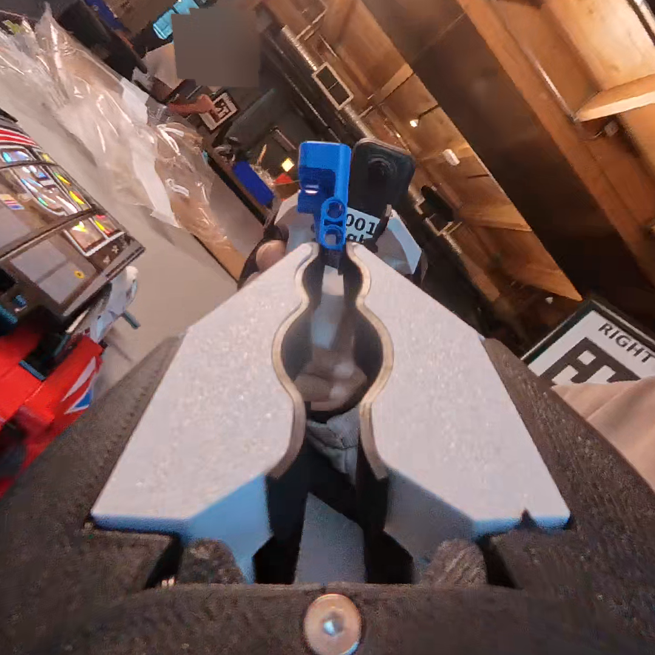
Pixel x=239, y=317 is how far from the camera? about 4 inches
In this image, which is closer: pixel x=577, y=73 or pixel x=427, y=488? pixel x=427, y=488
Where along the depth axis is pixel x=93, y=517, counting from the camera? about 3 inches
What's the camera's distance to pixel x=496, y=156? about 173 inches
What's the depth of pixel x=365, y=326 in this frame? about 4 inches
